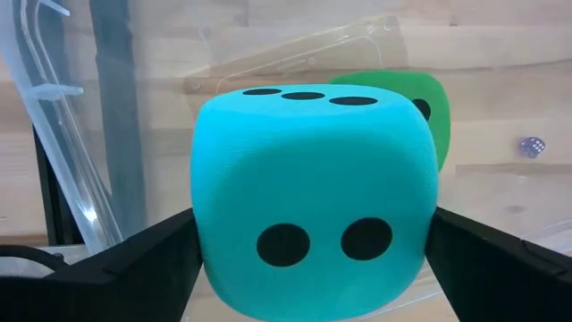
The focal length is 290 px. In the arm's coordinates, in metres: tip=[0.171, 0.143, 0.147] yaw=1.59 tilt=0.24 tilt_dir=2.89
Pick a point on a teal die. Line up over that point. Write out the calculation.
Teal die: pixel (315, 159)
Going straight down, the gripper lands at: (315, 213)
Error right in the picture: about -0.005 m
Error up in the picture: about 0.023 m
Picture right, in the arm's axes = (cos(yaw), sin(yaw)) = (cos(1.59), sin(1.59)) = (-0.019, 1.000)
Picture up, in the arm's axes = (-sin(yaw), cos(yaw)) = (-1.000, -0.019)
Move = error right * picture right + error up * picture up = -0.005 * (-0.019, 1.000) + 0.023 * (-1.000, -0.019) = (-0.023, -0.005) m
New position = tip + move = (0.171, 0.143) + (-0.023, -0.005) = (0.148, 0.138) m
Distance to move = sqrt((-0.023)^2 + (-0.005)^2) = 0.024 m
Lined up before the move (within 0.02 m)? 0.024 >= 0.02, so no
